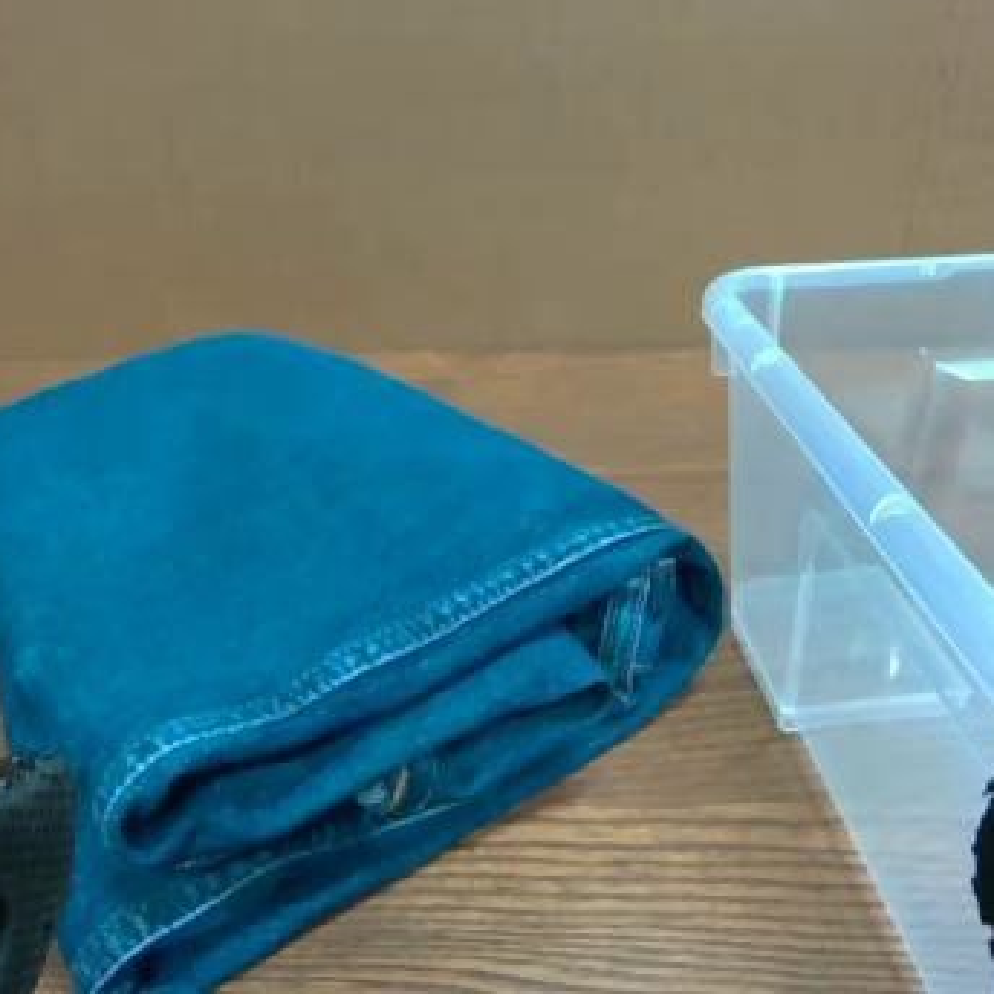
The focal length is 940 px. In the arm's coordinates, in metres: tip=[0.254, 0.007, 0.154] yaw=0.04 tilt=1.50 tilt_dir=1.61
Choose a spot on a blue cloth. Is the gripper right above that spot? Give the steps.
Blue cloth: pixel (342, 616)
Where the gripper would land: below the picture
Error right in the picture ~ -0.056 m
Error up in the picture ~ 0.159 m
Picture right, in the arm's axes = (cos(yaw), sin(yaw)) = (cos(0.04), sin(0.04)) = (0.999, 0.040)
Picture up, in the arm's axes = (-sin(yaw), cos(yaw)) = (-0.040, 0.999)
Move = error right * picture right + error up * picture up = -0.056 * (0.999, 0.040) + 0.159 * (-0.040, 0.999) = (-0.062, 0.157) m
Goal = tip + move = (0.254, 0.007) + (-0.062, 0.157) = (0.192, 0.164) m
Length of the move = sqrt((-0.062)**2 + 0.157**2) = 0.169 m
Lined up (within 0.02 m)? 0.169 >= 0.02, so no
